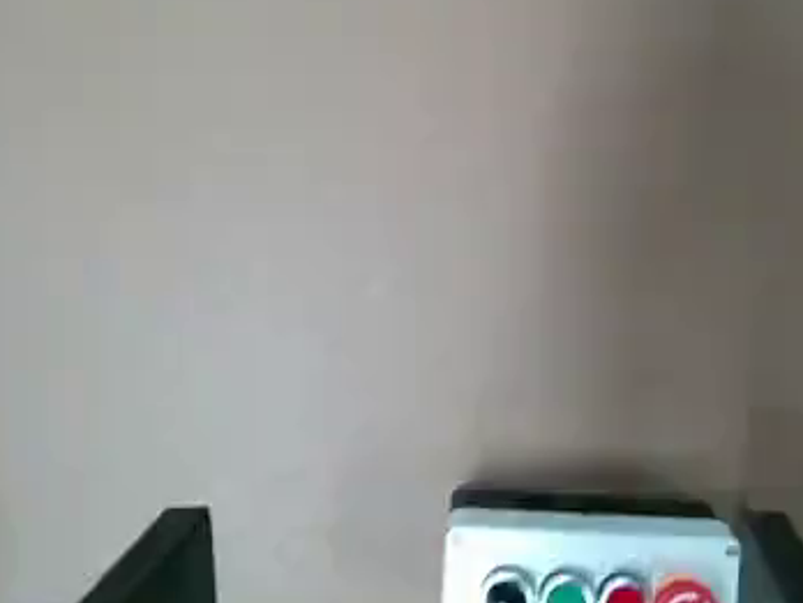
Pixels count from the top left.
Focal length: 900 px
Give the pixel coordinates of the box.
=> (587, 583)
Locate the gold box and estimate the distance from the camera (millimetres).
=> This image doesn't seem to have a gold box in it.
